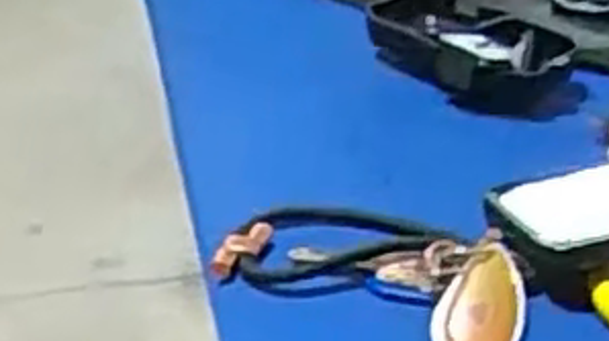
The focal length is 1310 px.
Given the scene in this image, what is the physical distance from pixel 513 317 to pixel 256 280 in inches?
3.93

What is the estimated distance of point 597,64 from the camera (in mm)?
662

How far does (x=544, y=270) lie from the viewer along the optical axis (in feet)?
1.623

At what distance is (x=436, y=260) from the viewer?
0.501 metres

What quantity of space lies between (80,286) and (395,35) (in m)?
1.165

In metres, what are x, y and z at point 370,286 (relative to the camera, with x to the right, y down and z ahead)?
(0.025, 0.044, 0.504)

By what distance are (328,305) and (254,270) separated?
32 mm

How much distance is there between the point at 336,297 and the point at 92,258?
4.457 ft

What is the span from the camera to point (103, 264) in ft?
5.894

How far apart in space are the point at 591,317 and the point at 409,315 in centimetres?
6.7

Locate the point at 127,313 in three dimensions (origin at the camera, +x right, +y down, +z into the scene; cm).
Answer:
(-22.5, 18.2, 171.6)

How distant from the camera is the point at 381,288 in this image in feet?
1.650

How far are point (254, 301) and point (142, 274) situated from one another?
128.5 cm

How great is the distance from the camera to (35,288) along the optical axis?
69.42 inches

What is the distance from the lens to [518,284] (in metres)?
0.484

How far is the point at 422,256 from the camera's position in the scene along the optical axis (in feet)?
1.652

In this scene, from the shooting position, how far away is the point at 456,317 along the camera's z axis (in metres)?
0.482

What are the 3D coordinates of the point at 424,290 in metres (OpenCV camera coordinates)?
(0.045, 0.046, 0.497)
